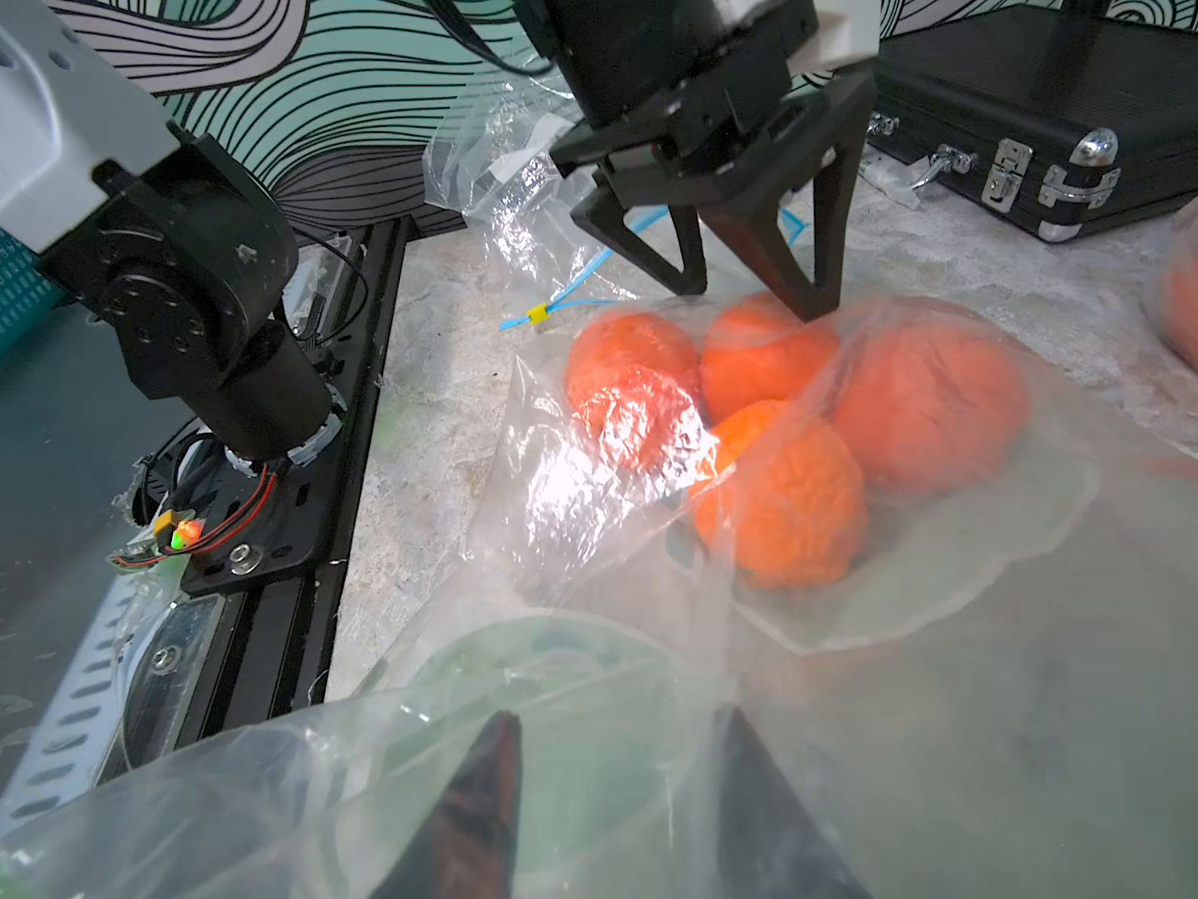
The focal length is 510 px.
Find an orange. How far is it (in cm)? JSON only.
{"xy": [767, 351], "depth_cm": 22.0}
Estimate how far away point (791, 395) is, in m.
0.210
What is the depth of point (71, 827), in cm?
18.9
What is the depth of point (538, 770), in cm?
18.5
